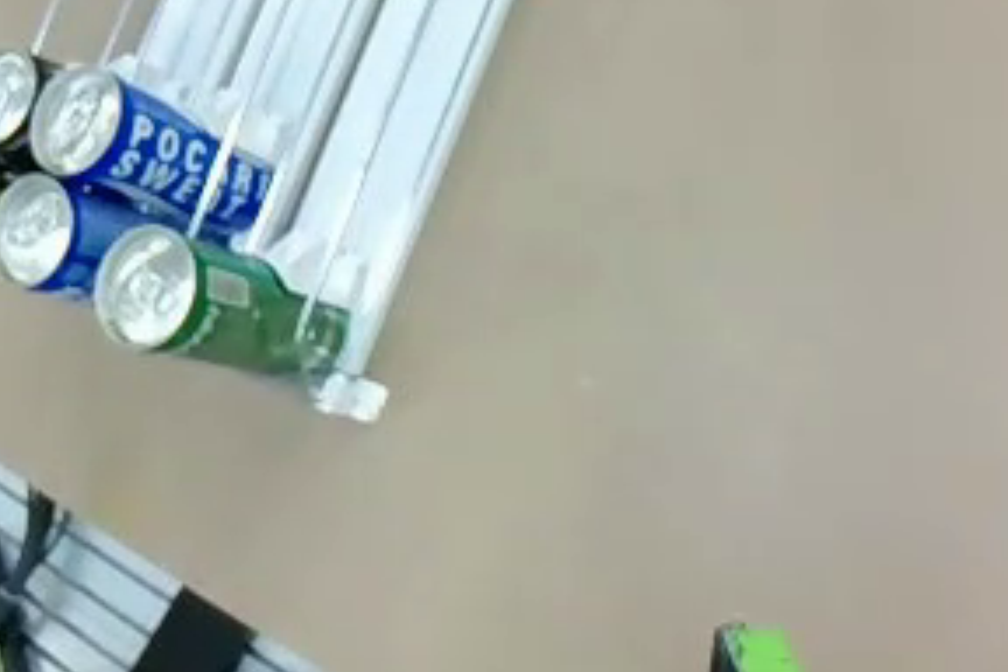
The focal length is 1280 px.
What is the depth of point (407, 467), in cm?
60.7
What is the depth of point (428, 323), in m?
0.615
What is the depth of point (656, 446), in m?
0.553
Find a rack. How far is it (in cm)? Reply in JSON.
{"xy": [327, 19], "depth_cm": 66.7}
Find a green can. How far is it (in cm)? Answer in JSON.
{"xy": [169, 292], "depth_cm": 51.2}
